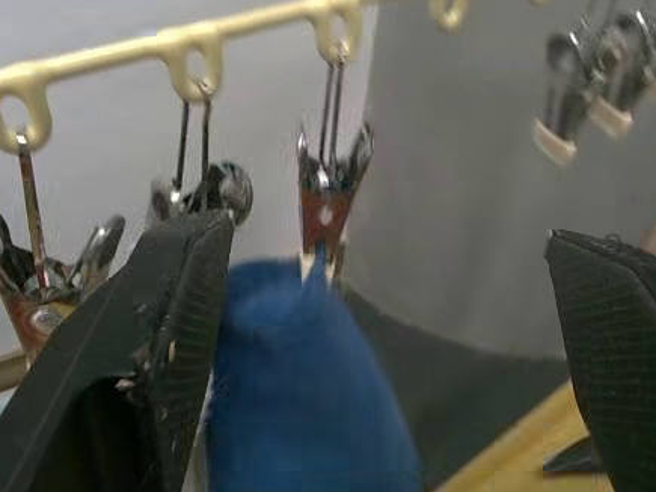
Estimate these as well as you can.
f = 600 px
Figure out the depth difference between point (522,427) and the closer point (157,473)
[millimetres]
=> 258 millimeters
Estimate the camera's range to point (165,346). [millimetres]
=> 68 millimeters
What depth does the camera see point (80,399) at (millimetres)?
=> 63 millimeters
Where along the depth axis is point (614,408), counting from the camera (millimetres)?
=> 81 millimeters
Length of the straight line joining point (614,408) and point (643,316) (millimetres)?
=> 14 millimeters
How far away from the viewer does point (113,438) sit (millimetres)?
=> 67 millimeters
